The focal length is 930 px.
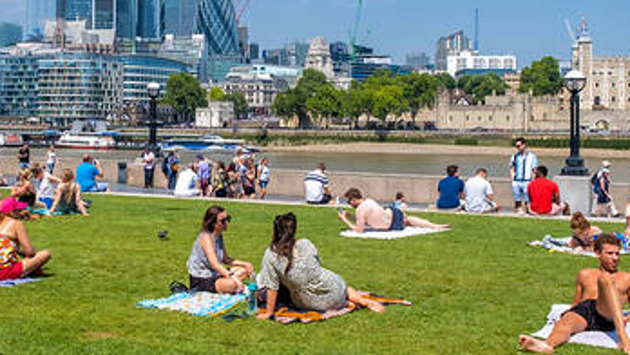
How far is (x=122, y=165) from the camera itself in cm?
3318

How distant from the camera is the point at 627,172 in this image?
7710 centimetres

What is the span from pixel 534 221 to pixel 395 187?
688cm

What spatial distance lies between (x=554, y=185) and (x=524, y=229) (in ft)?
10.9

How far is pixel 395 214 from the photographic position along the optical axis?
1776 centimetres

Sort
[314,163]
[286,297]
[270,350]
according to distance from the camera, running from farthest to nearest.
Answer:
[314,163] > [286,297] > [270,350]

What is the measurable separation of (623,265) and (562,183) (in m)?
8.60

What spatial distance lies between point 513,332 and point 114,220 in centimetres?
1174

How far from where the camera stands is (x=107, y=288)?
11763 millimetres

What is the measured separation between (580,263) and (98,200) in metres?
13.8

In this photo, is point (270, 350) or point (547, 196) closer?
point (270, 350)

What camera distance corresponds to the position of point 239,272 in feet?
37.5

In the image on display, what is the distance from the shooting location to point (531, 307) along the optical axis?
11065mm

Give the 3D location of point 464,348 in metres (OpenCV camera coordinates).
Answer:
(1.41, 1.61, 9.00)

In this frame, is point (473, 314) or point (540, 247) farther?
point (540, 247)

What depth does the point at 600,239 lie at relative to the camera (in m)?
9.25

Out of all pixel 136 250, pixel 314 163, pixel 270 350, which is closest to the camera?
pixel 270 350

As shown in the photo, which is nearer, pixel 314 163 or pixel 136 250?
pixel 136 250

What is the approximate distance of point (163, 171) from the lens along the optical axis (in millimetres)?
32441

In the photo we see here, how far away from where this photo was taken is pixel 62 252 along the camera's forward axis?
48.2ft

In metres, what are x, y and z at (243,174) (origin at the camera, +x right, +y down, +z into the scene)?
(-2.11, -0.09, 27.17)

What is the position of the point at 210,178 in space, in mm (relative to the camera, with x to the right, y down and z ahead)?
(-3179, 23, 28107)

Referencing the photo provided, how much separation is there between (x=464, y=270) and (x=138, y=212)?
990cm
